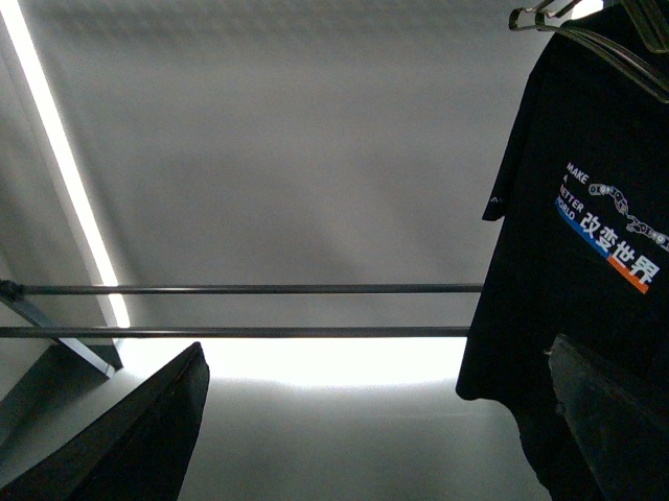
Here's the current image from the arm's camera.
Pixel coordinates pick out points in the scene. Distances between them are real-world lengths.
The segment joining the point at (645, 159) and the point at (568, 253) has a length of 187 mm.
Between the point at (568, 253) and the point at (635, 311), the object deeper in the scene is the point at (568, 253).
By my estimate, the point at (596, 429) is 84 mm from the camera.
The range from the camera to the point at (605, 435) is 82 mm.
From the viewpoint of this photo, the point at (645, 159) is 497 mm away.
